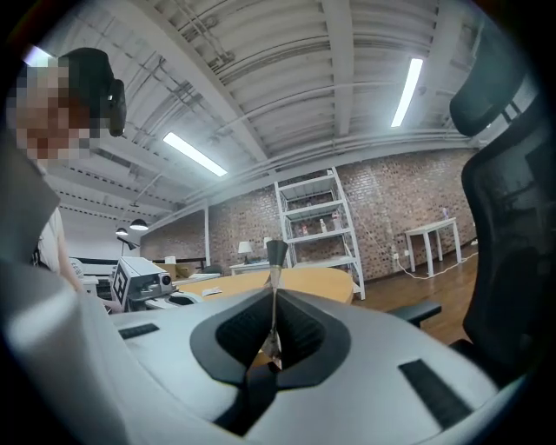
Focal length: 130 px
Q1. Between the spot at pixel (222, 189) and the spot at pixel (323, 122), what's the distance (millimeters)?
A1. 2677 mm

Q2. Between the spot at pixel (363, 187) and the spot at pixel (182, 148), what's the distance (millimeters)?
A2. 2925 mm

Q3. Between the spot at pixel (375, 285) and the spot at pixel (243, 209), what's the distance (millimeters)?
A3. 2881 mm

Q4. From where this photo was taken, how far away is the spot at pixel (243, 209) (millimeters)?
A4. 2829 mm

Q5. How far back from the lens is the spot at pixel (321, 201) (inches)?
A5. 92.8 in

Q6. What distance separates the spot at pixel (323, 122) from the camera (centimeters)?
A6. 194.2 cm

